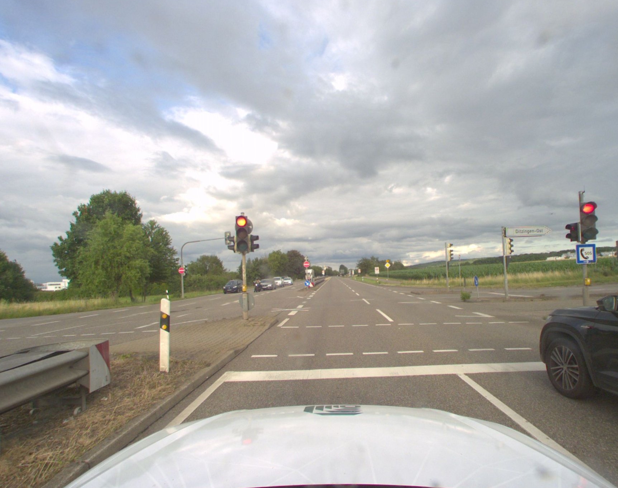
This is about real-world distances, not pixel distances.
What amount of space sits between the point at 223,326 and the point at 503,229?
49.9ft

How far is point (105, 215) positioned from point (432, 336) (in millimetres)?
42488

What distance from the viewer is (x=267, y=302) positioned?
2116 cm

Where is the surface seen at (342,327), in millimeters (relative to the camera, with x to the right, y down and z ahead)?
(992, 2422, 9973)

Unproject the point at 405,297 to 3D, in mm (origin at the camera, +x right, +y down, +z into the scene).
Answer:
(6482, 3543, 22630)

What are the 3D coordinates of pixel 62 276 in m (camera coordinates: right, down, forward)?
(-23.96, 3.24, 35.16)

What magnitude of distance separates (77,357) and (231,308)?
49.5ft

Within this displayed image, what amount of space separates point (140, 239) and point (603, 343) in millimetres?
36809

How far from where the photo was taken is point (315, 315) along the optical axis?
521 inches

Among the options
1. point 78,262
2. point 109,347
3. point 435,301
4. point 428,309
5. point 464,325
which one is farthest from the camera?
point 78,262

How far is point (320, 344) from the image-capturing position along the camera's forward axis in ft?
24.9

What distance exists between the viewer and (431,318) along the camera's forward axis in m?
11.3

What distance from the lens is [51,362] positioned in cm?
340

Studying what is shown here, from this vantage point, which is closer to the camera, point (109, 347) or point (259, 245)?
point (109, 347)

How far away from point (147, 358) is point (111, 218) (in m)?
31.8

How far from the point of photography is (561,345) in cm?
405

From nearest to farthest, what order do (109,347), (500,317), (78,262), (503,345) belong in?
(109,347), (503,345), (500,317), (78,262)

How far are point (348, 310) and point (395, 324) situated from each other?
4582 millimetres

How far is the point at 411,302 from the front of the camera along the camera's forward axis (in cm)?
1821

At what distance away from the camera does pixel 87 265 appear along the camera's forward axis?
32625 mm

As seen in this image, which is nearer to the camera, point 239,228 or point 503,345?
point 503,345

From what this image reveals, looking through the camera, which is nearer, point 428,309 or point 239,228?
point 239,228

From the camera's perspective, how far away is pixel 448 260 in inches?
1015
